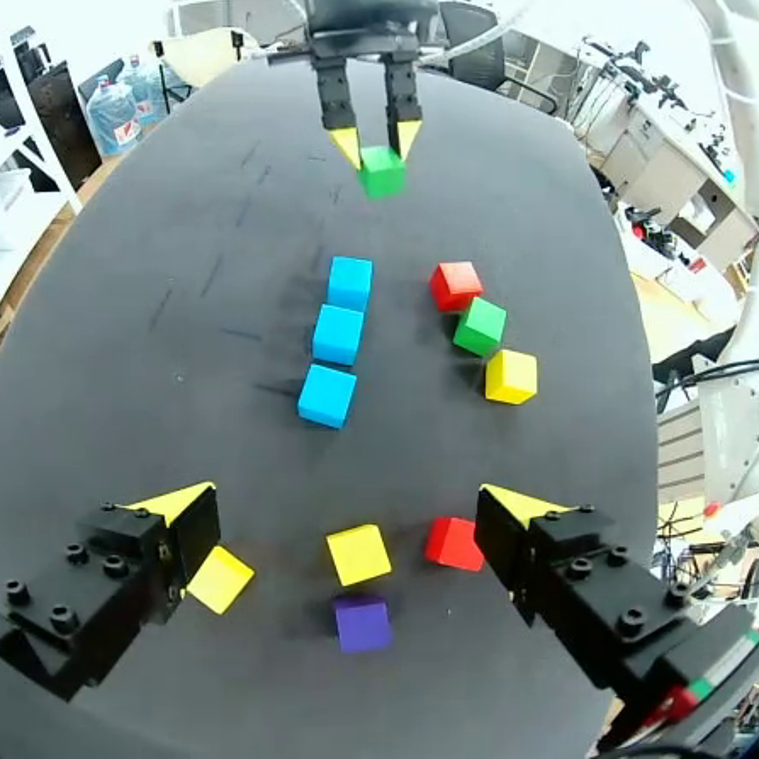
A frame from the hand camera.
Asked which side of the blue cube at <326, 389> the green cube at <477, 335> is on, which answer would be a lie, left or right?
left
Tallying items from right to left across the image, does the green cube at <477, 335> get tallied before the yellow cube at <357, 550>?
yes
